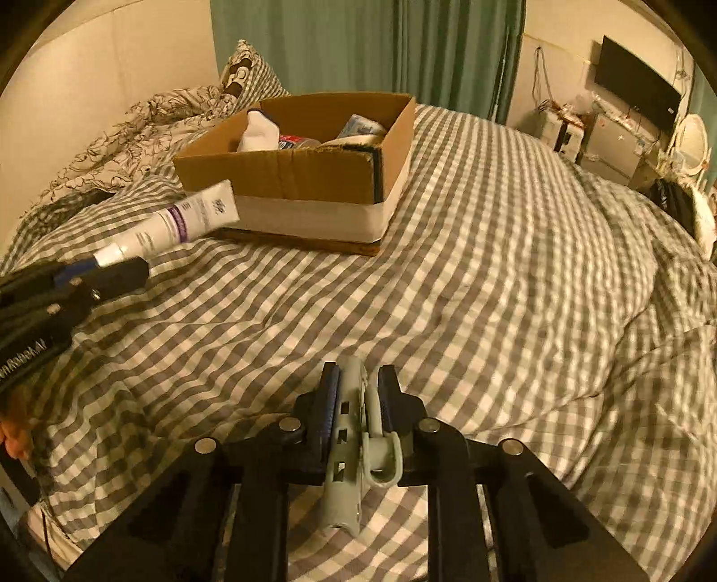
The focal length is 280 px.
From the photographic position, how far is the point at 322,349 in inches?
7.79

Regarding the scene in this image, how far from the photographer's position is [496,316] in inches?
8.27

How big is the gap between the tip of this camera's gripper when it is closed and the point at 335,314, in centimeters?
8.9

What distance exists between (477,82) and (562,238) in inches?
81.26

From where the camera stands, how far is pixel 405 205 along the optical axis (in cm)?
29.2

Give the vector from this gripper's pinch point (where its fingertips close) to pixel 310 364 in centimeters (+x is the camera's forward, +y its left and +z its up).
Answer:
(6.0, 3.4, -0.8)

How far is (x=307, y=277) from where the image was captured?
0.804ft

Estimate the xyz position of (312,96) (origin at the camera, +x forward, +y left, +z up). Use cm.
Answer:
(28.8, 6.0, 26.9)

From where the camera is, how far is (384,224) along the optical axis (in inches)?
9.32

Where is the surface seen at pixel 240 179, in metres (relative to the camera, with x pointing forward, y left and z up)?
(0.207, 0.101, 0.104)

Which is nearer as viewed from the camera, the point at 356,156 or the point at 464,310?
the point at 356,156

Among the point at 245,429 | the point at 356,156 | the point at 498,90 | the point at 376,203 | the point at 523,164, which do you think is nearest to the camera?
the point at 245,429

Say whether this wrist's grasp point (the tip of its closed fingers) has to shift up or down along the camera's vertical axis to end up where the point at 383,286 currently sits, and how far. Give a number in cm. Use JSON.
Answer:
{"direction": "up", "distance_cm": 4.7}

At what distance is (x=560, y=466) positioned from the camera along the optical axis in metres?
0.13

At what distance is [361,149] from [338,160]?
18mm

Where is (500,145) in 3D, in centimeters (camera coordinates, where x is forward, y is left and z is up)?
(38.1, -24.8, 27.0)

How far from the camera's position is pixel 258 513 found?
0.04 metres

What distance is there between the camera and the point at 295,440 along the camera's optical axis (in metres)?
0.07

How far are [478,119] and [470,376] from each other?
1.843 ft

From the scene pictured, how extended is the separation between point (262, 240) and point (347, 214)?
0.349 feet

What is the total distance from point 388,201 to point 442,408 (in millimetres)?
169

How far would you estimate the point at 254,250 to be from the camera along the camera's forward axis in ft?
0.89

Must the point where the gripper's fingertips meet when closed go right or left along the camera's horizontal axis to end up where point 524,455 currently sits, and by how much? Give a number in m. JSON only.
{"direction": "right", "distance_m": 0.047}

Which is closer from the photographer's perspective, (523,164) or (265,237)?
(265,237)

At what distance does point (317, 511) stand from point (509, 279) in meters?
0.24

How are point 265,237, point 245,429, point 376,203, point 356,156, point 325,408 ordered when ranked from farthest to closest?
point 265,237, point 376,203, point 356,156, point 245,429, point 325,408
